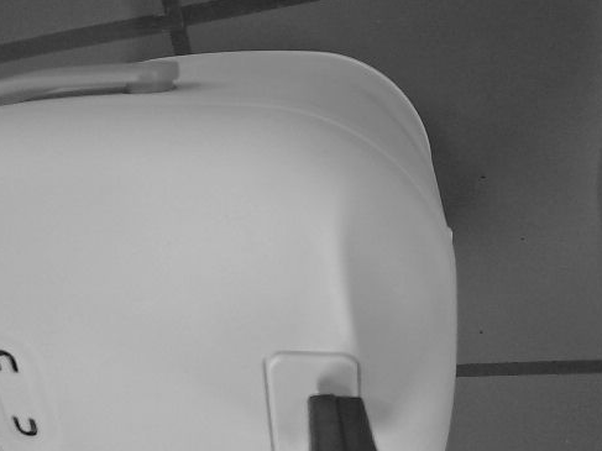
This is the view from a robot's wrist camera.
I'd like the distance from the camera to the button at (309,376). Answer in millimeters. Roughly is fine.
About 153 millimetres.
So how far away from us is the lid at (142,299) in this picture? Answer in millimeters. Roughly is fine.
It's about 153 millimetres away.
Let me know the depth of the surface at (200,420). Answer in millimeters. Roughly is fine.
Depth: 166 millimetres.
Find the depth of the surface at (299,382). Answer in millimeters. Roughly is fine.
It's about 155 millimetres away.
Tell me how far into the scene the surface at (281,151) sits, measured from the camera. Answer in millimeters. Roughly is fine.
141 millimetres from the camera.
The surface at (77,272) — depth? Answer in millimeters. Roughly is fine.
Somewhere near 154 millimetres.
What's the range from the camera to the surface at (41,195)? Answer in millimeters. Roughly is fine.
149 millimetres.
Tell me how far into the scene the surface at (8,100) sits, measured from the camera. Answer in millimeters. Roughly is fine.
Close to 195 millimetres.
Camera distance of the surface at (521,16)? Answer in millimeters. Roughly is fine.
About 273 millimetres from the camera.
